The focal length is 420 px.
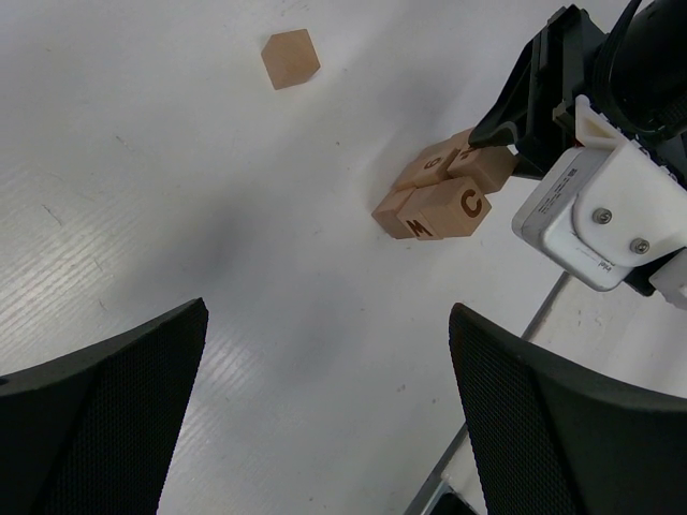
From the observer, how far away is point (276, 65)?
0.310 meters

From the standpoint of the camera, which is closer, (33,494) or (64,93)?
(33,494)

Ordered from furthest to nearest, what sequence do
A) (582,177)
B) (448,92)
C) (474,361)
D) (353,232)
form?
1. (448,92)
2. (353,232)
3. (582,177)
4. (474,361)

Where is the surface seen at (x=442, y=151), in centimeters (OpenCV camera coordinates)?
(8.0, -8.6, 33.4)

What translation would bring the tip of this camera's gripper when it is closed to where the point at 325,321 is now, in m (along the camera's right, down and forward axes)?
(-0.007, 0.033, 0.198)

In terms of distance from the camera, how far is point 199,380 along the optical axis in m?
0.303

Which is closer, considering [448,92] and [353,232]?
[353,232]

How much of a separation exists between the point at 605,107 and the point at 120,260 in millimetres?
288

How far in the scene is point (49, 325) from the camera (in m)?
0.264

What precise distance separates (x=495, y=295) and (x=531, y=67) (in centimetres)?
25.8

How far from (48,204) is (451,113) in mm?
342

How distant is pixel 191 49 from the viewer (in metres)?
0.302

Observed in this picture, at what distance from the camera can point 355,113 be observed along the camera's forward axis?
0.361 metres

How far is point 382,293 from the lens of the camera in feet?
1.218

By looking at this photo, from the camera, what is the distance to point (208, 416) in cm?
30.6

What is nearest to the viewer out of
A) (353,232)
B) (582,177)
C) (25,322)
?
(582,177)

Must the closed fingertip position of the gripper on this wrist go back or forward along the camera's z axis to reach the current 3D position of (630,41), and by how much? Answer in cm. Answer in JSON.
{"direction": "forward", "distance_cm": 2.8}

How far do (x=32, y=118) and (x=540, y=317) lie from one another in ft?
1.577

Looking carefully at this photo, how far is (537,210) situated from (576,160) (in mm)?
25

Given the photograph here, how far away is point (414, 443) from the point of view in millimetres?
386

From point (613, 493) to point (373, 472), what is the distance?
34.1 centimetres

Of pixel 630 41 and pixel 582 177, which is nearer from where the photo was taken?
pixel 582 177

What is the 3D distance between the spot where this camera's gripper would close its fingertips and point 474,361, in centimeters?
5.5

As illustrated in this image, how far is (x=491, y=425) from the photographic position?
0.105m

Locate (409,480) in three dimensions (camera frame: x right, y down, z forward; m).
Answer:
(0.062, 0.202, 0.383)

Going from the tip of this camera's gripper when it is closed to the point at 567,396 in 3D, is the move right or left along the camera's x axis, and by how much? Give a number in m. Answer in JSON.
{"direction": "right", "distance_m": 0.044}

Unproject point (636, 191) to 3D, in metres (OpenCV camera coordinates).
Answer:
(0.100, -0.023, 0.142)
